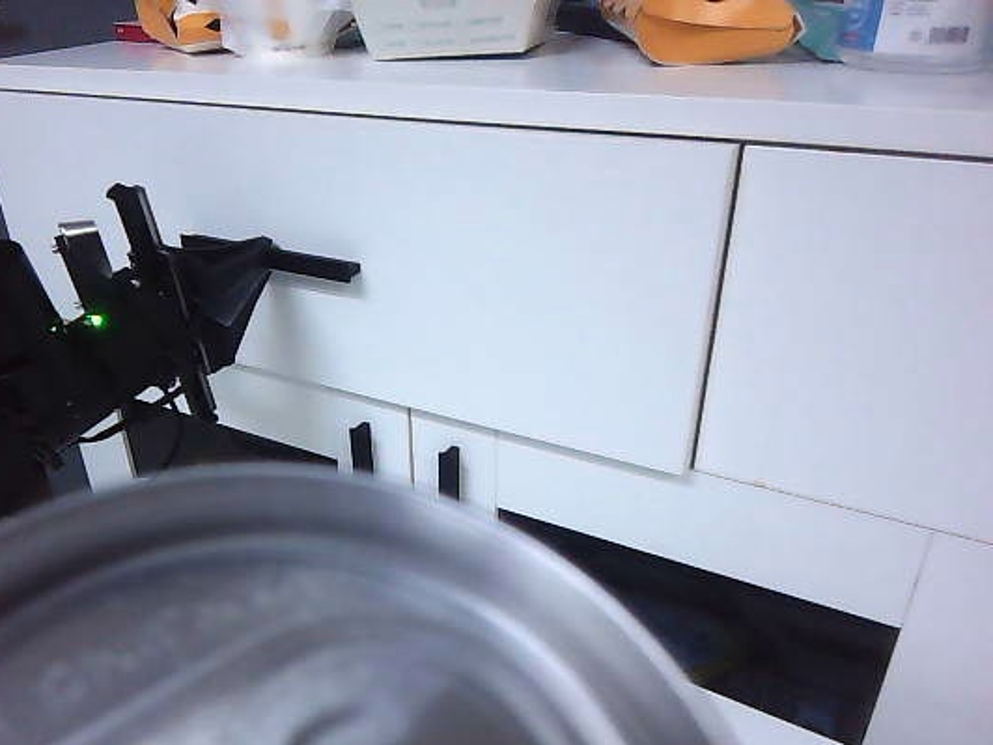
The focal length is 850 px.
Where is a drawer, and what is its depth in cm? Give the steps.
Position in the image: (850, 387)
Endpoints: (844, 504), (869, 156)
Apparent size = sqrt((869 - 844)^2 + (504 - 156)^2) = 349 px
Actual size ≈ 18.6 cm
Depth = focal length * actual size / apparent size = 850 * 18.6 / 349 = 45.3 cm
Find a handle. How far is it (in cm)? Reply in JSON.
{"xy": [452, 458], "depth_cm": 60.0}
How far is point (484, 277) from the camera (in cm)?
52.4
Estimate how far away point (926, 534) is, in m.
0.455
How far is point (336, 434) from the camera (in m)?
0.661
